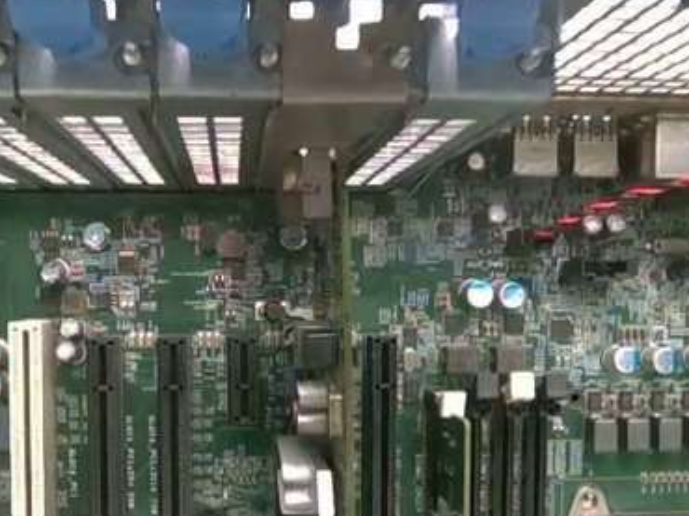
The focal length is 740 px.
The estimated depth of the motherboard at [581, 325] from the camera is 23.3 centimeters.
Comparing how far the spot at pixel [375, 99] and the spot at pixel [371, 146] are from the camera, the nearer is the spot at pixel [375, 99].
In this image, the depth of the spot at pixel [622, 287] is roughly 23.6 centimeters.
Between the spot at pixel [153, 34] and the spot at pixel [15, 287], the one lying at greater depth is the spot at pixel [15, 287].
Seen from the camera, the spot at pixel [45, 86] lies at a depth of 10.8 centimeters.
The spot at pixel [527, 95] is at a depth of 11.9 centimeters.
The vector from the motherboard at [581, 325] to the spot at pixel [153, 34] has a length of 16.9 centimeters.
